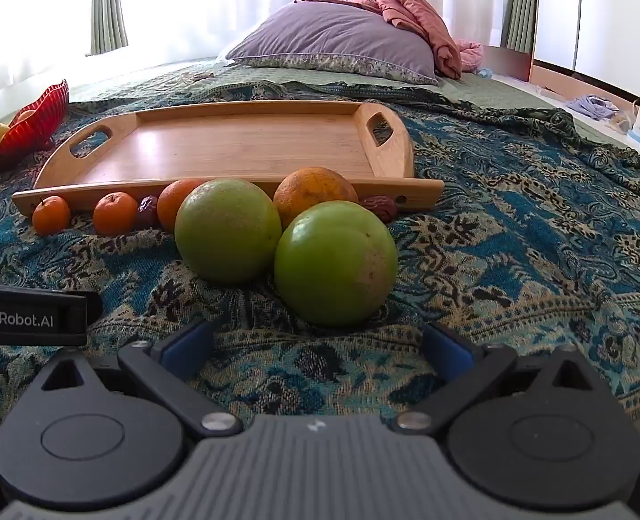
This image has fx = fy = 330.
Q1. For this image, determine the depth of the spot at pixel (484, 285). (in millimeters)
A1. 171

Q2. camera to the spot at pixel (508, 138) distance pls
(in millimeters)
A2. 412

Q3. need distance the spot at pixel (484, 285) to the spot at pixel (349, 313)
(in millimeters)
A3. 85

